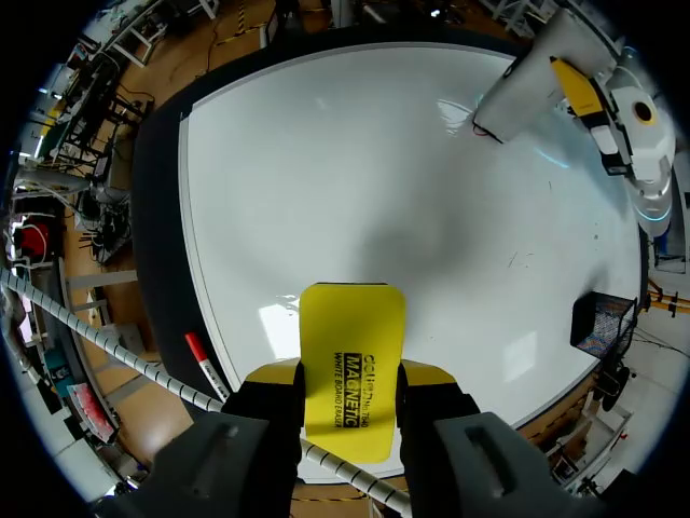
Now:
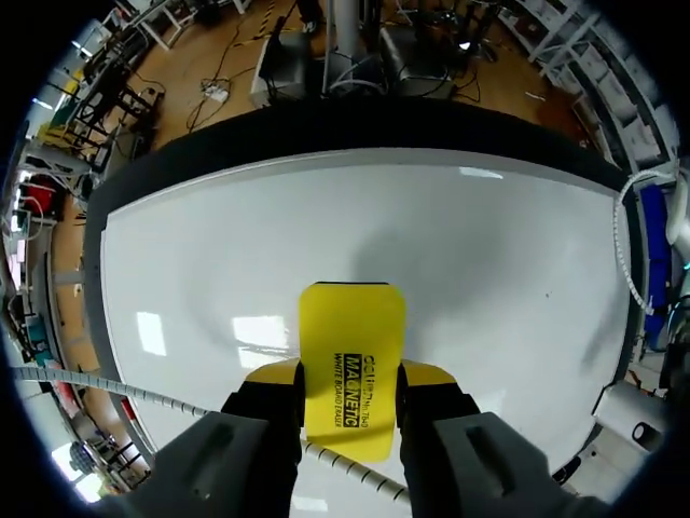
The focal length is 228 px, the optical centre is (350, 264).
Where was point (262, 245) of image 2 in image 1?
[408, 75]
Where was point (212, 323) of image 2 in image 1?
[379, 120]
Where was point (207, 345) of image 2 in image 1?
[374, 139]
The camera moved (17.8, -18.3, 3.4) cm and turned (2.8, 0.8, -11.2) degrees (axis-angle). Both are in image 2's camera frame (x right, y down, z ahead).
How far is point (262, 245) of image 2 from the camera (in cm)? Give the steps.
In image 1: (408, 75)
Lens distortion: too large to triangulate
Depth by eye ≈ 17.3 cm
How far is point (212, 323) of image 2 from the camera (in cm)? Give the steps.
In image 1: (379, 120)
Lens distortion: too large to triangulate
Depth by eye ≈ 17.3 cm
